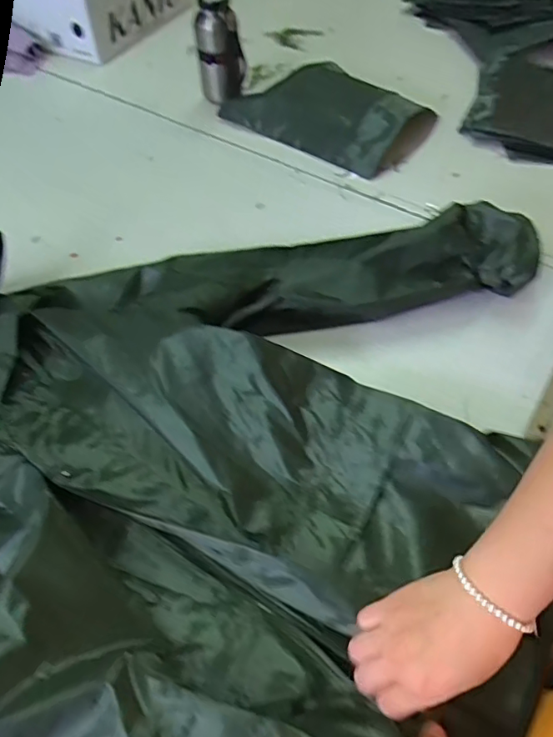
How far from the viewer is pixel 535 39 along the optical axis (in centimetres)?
107.3

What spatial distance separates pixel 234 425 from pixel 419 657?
271mm

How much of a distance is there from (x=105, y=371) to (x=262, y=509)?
8.71 inches

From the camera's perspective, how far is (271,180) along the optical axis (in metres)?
0.832

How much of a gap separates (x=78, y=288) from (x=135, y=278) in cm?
6.8

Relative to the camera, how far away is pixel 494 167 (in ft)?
2.819

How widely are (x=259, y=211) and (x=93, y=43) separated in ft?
1.828

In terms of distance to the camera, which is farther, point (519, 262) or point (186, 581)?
point (519, 262)

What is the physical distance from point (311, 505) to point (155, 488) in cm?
15.3

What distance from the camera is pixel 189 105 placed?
0.952 metres

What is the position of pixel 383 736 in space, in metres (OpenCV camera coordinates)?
(0.074, 0.255, 0.356)

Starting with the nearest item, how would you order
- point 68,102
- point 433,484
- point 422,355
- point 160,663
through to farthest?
point 160,663, point 433,484, point 422,355, point 68,102

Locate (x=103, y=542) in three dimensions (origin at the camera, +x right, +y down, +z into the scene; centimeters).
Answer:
(-16.3, 16.3, 48.9)

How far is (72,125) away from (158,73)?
216 millimetres

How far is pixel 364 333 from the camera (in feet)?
2.060

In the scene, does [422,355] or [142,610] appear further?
[422,355]

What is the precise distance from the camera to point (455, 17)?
116.2cm

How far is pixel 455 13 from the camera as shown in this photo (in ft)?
3.875

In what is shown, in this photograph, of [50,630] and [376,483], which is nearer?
[50,630]

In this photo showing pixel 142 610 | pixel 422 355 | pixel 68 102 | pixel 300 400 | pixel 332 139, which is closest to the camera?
pixel 142 610

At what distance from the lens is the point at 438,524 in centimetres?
48.6

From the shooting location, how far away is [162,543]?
482 millimetres

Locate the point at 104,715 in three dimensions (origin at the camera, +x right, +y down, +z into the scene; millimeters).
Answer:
(-117, 236, 353)
